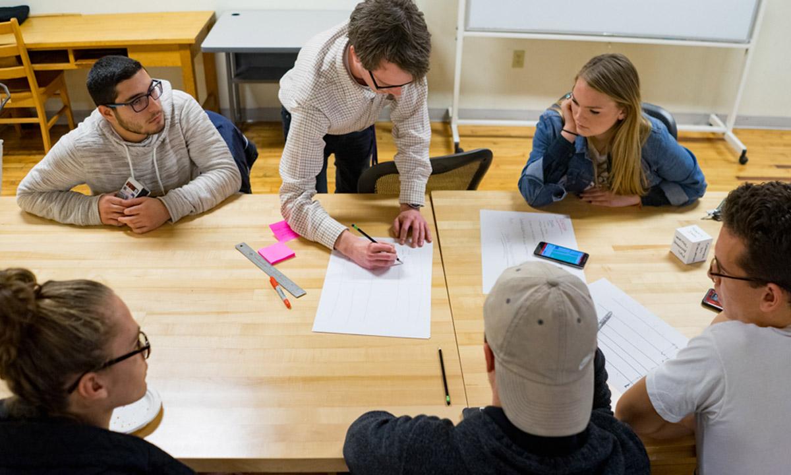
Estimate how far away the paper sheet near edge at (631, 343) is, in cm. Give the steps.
Opposite edges: (587, 286), (678, 352)
Real size ≈ 25.6 cm
Apparent size = √((678 - 587)² + (352 - 286)²) = 112 px
Focal length ≈ 620 px
Depth = focal length × real size / apparent size = 620 × 25.6 / 112 = 141.7 cm
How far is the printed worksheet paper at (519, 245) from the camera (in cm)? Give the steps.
Opposite edges: (480, 248), (577, 248)
Real size ≈ 27.9 cm
Apparent size = 577 - 480 = 97 px
Depth = focal length × real size / apparent size = 620 × 27.9 / 97 = 178.3 cm
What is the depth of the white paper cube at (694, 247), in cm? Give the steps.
Opposite edges: (671, 243), (712, 243)
Real size ≈ 11.2 cm
Apparent size = 712 - 671 = 41 px
Depth = focal length × real size / apparent size = 620 × 11.2 / 41 = 169.4 cm
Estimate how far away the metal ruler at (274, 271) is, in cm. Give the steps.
Opposite edges: (237, 243), (302, 296)
Real size ≈ 21.6 cm
Apparent size = √((302 - 237)² + (296 - 243)²) = 84 px
Depth = focal length × real size / apparent size = 620 × 21.6 / 84 = 159.4 cm
